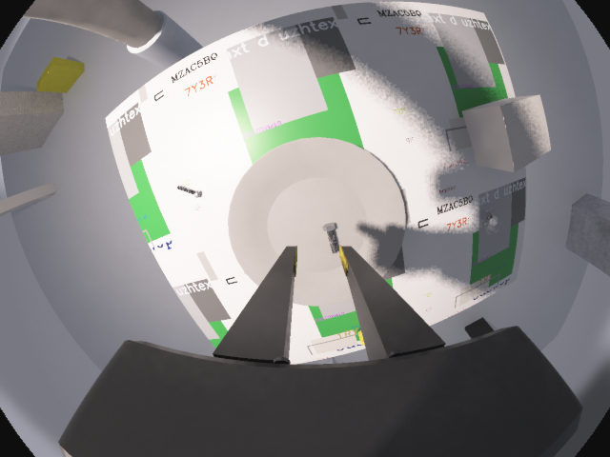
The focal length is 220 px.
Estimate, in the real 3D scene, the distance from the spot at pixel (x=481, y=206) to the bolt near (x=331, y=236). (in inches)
It comes to 11.6 in.
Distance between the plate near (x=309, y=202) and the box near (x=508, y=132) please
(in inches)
I'd say 12.3 in.
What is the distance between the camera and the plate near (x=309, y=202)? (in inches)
Estimated at 12.3 in.
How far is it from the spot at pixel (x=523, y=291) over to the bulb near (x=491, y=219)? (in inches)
Best guess: 95.1 in.
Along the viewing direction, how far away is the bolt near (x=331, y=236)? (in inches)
Looks like 12.5 in.
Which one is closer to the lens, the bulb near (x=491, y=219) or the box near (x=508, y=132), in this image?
The box, by the look of it.
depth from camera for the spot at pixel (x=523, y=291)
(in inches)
The depth is 57.3 in.
